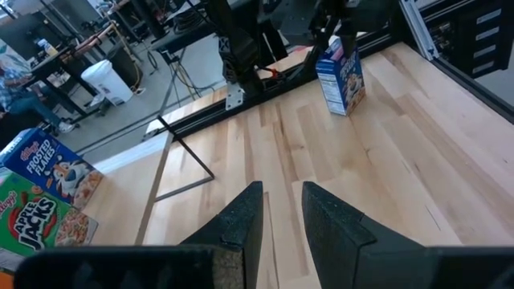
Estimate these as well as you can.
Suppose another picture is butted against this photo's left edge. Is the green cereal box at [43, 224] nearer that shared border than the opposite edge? yes
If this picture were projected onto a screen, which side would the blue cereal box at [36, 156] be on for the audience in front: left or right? left
